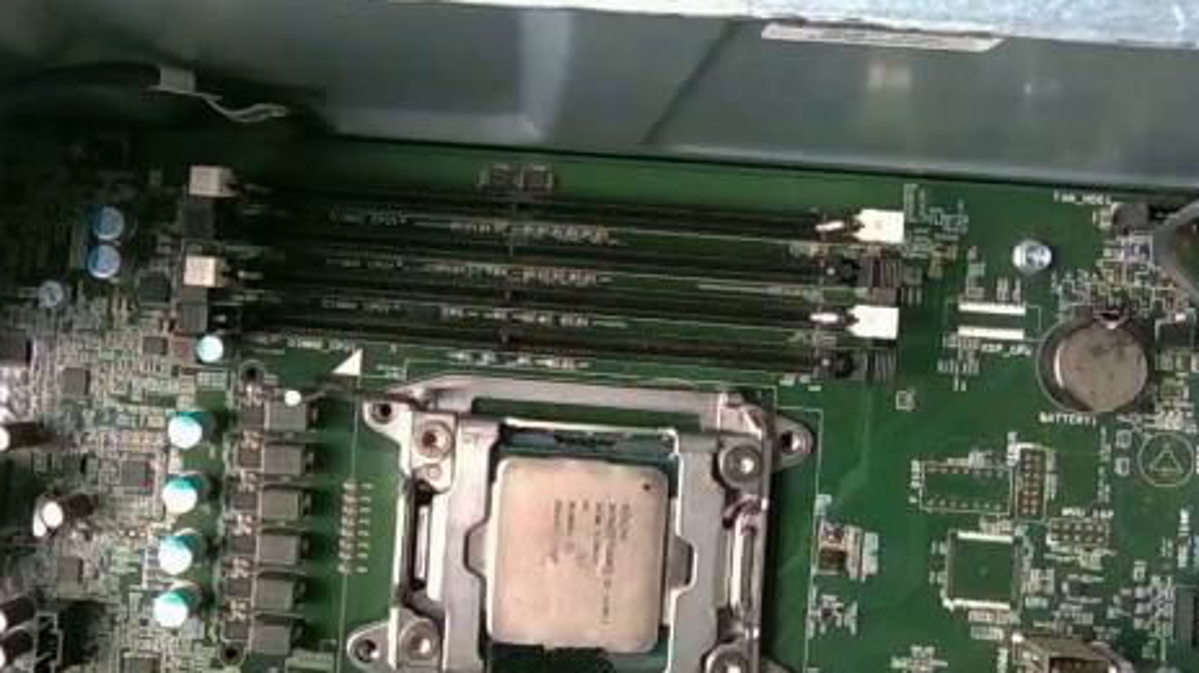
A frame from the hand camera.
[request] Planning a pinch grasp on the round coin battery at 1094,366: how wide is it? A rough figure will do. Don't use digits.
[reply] twenty-three millimetres
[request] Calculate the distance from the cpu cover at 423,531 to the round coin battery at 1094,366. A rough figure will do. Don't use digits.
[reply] one hundred fifty-five millimetres
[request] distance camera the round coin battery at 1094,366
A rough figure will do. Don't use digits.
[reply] two hundred twenty-six millimetres
